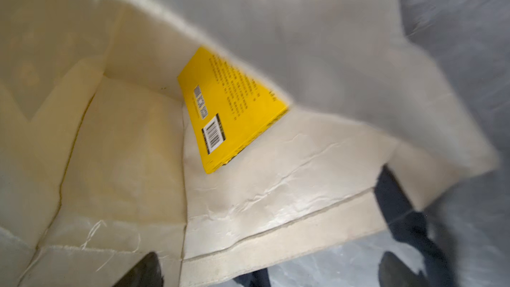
what's the side-to-side gap from the fingers to the barcode
Taken left-right from the claw, the barcode is located 2.2 in to the left.
From the tips of the fingers, how far forward along the approach axis is the barcode?
Along the tool axis, the barcode sits beyond the tool tip by 6.9 in.
